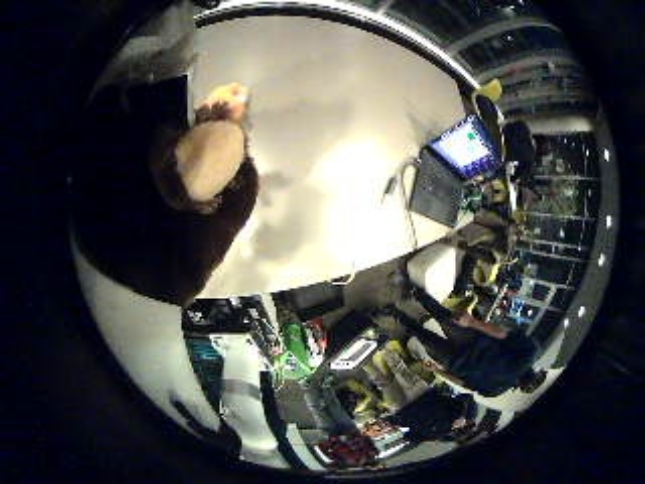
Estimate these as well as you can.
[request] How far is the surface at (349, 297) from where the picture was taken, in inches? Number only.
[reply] 47.7
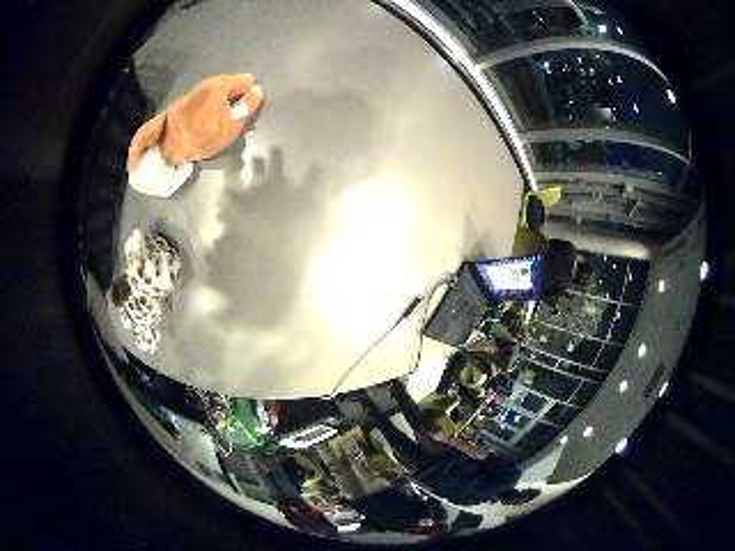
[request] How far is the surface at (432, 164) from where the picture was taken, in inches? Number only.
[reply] 14.9
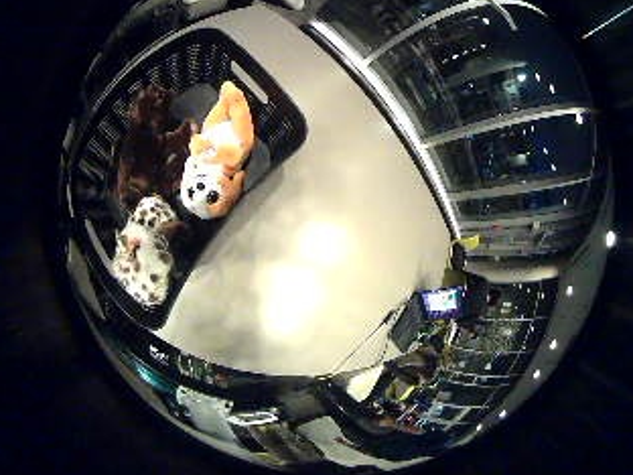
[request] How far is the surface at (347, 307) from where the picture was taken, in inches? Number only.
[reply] 17.4
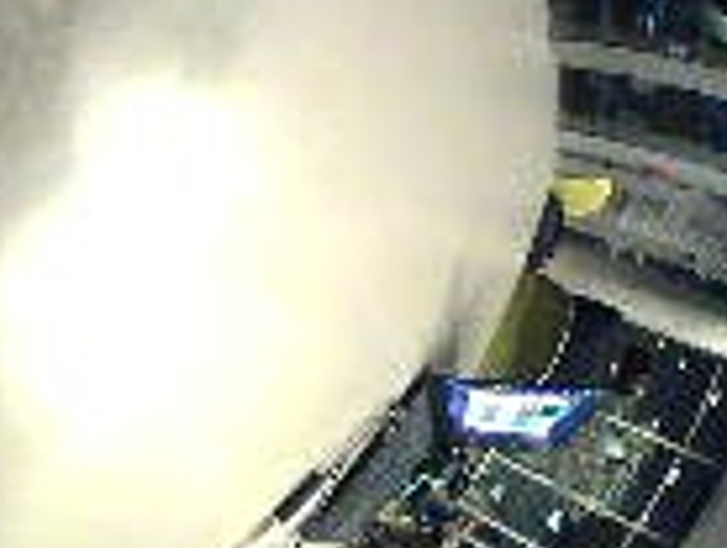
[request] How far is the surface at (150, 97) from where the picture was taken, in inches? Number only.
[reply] 4.3
